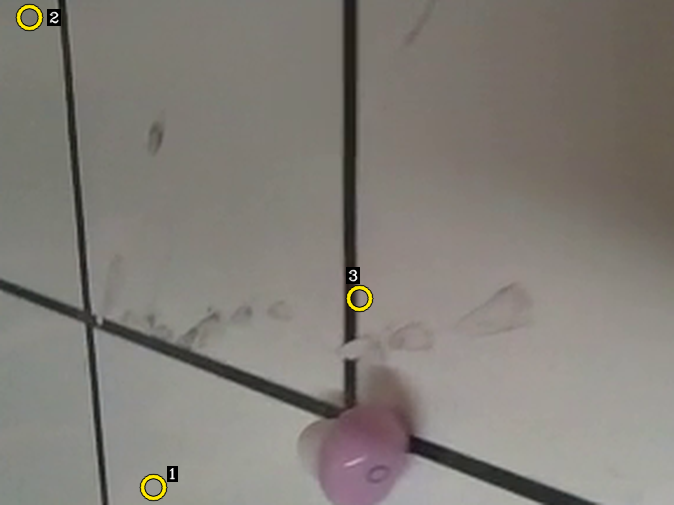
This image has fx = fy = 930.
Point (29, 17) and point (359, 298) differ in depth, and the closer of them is point (359, 298).
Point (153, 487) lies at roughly 246 mm from the camera.
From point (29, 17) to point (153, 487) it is 127 mm.
